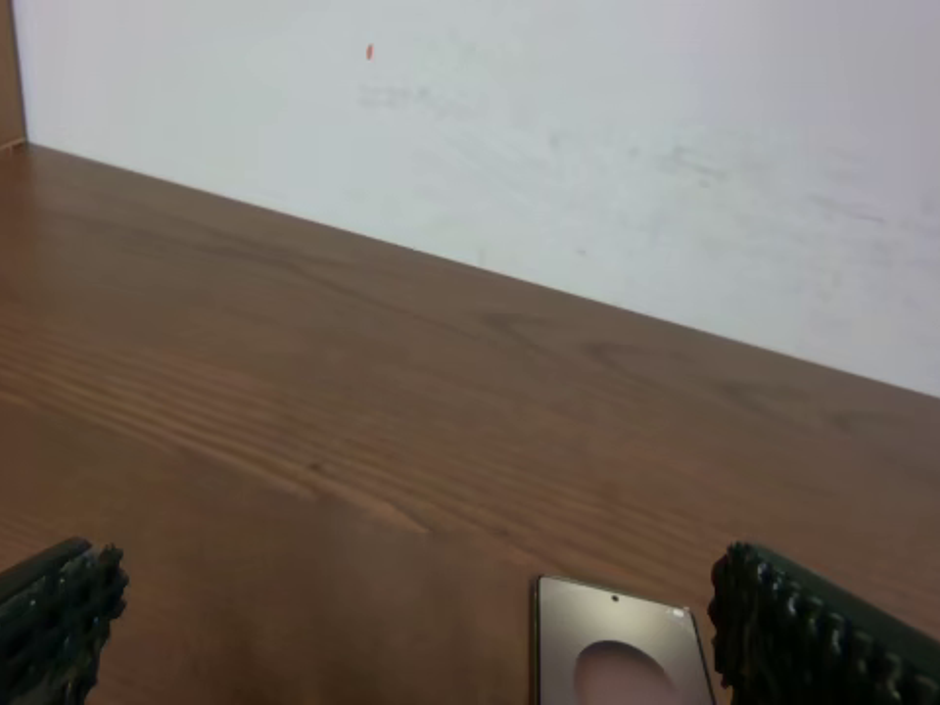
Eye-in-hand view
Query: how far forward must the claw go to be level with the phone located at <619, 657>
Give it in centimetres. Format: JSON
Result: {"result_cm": 12.3}
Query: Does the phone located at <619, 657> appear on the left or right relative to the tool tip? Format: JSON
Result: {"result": "right"}
